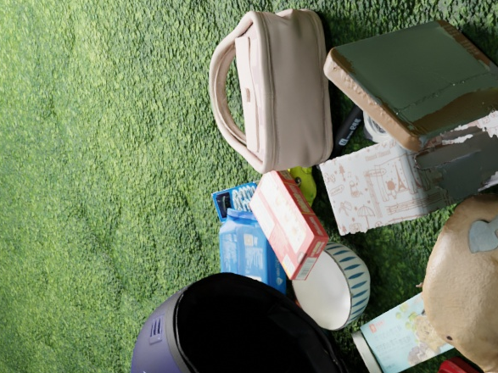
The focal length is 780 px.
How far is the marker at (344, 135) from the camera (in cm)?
96.2
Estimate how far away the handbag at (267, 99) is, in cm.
101.0
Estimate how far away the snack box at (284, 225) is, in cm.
100.7
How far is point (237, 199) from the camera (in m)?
1.15
